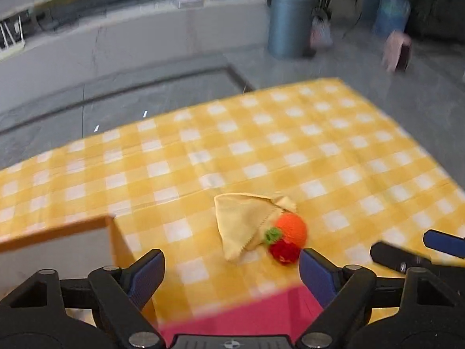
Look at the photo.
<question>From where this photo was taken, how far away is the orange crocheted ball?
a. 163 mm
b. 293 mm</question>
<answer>b</answer>
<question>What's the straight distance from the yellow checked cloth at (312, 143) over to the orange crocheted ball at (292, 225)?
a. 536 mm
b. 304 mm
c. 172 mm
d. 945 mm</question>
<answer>c</answer>
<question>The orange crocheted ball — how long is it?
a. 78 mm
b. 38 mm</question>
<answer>b</answer>
